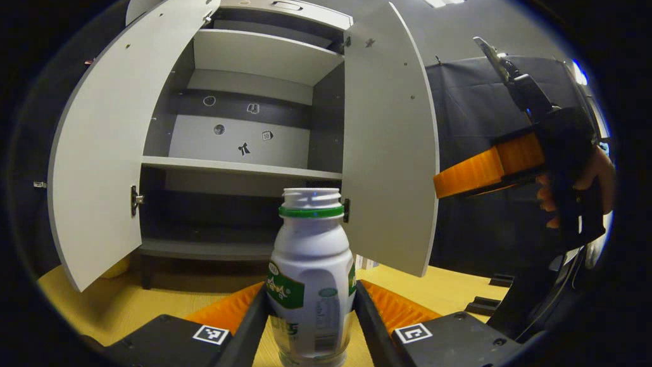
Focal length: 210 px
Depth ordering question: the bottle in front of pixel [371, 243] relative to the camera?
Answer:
Yes
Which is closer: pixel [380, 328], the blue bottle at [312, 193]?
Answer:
Blue bottle not found
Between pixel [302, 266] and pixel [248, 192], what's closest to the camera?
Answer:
Pixel [302, 266]
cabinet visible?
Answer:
Yes
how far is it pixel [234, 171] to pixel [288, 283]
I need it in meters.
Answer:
About 0.385 metres
